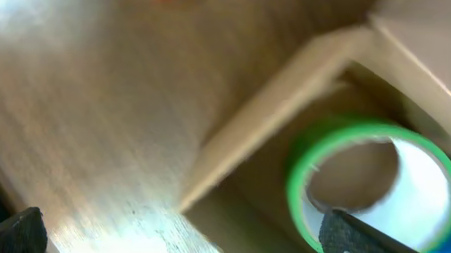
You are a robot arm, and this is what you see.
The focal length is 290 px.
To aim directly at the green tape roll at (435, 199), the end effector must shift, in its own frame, down.
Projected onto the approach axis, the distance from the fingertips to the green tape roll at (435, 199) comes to 6.2 centimeters.
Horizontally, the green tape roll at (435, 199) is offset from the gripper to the right.
